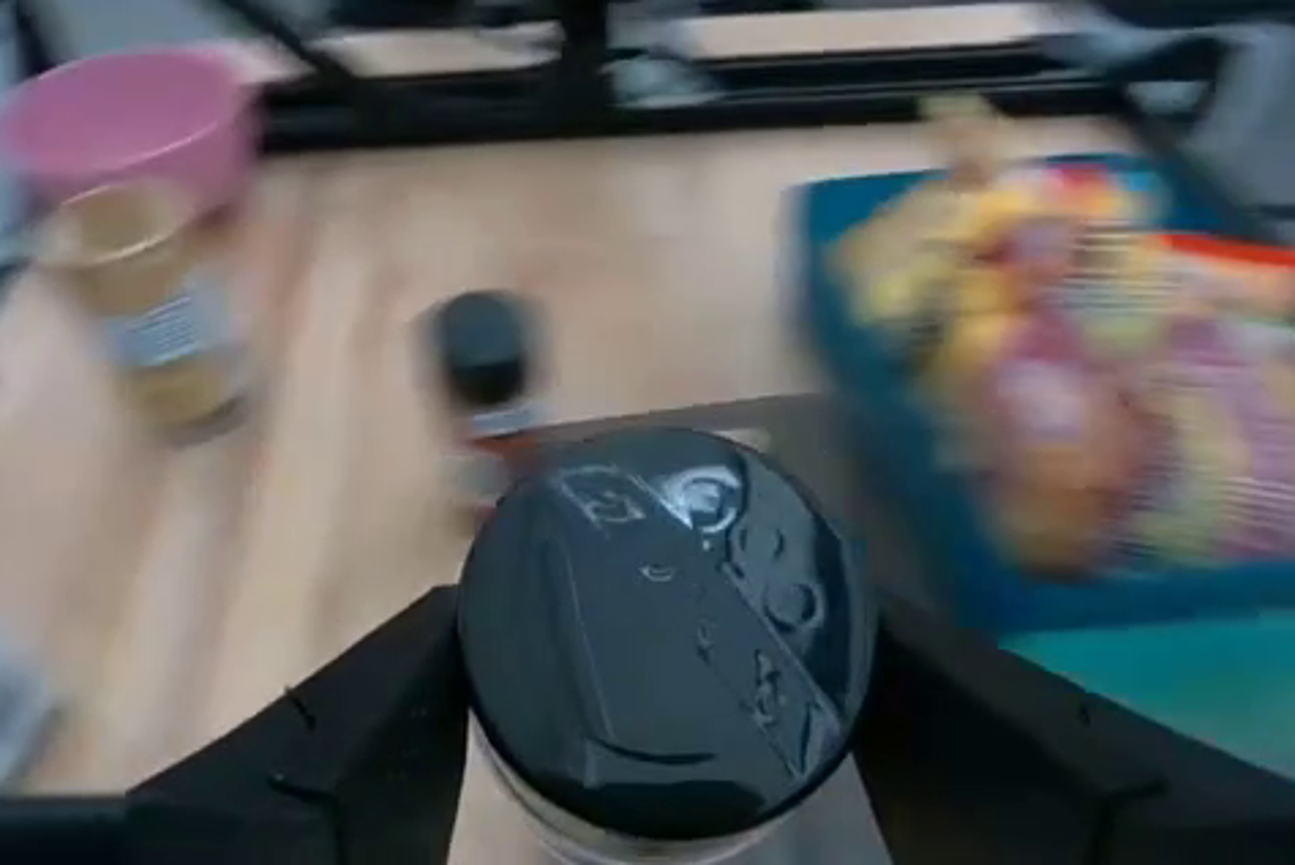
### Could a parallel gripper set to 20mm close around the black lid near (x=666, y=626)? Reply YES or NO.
NO

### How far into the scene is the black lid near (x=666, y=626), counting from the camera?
8.3cm

